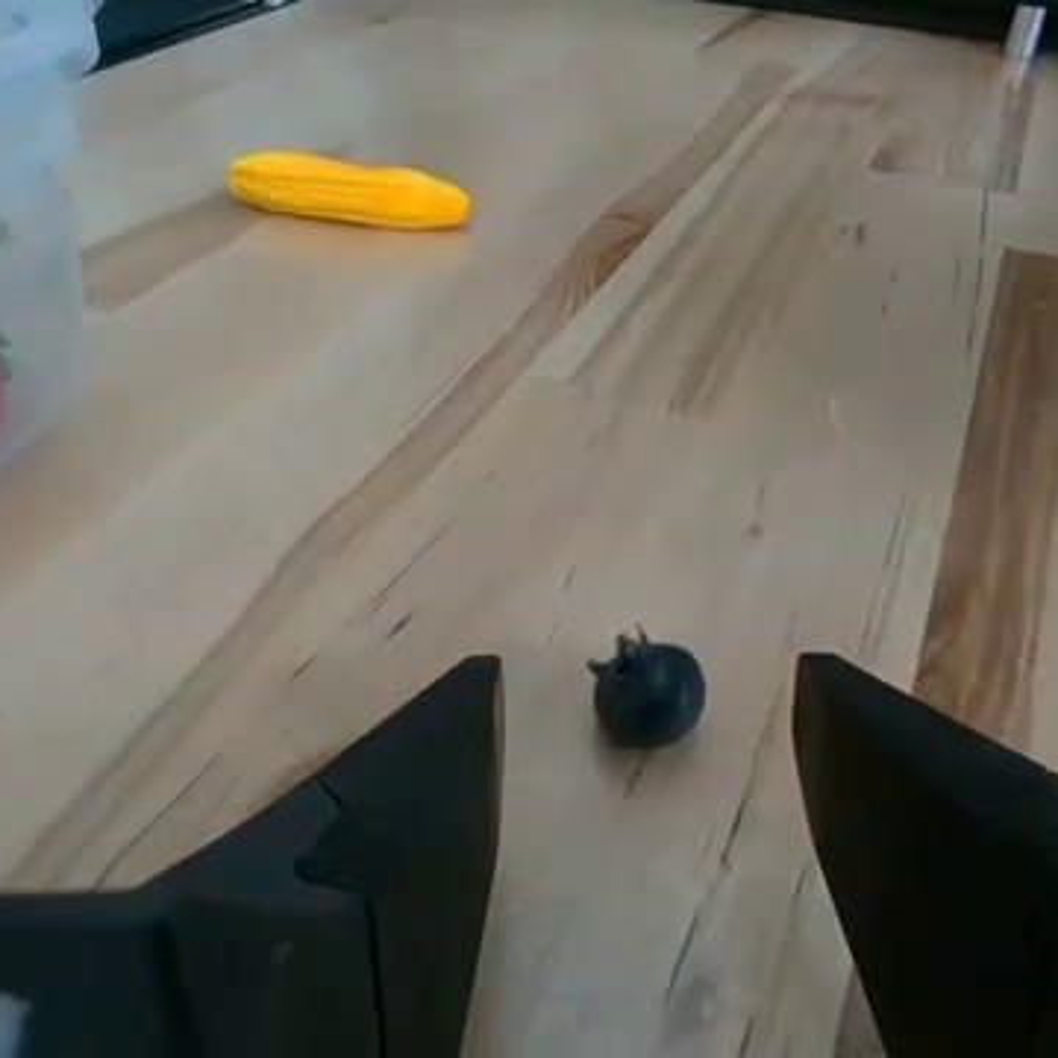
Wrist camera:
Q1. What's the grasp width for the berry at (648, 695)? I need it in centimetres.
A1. 1.5

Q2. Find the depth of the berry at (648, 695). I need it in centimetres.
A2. 12.4

